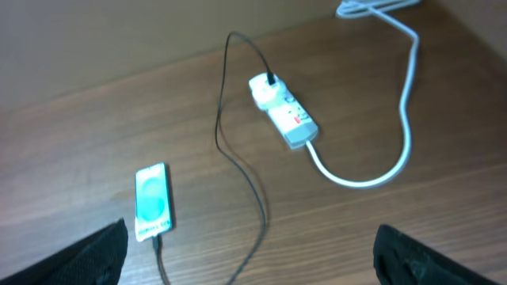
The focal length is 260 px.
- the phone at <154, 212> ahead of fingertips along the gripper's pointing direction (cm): 31.6
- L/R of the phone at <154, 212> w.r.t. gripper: left
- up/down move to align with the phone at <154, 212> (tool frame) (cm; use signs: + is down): 25.5
